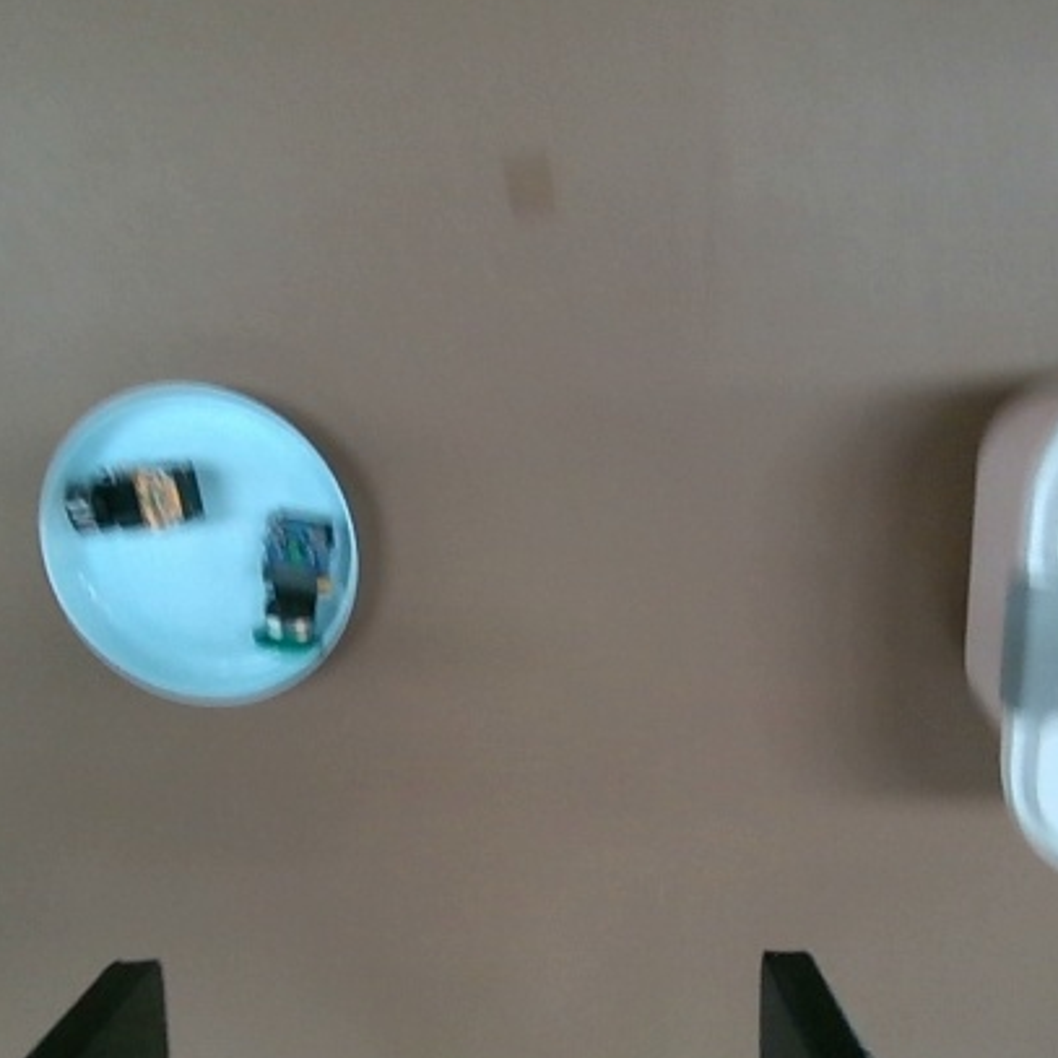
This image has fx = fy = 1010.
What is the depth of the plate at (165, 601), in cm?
59.6
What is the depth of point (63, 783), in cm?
64.6
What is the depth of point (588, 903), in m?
0.650
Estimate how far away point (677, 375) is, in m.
0.554
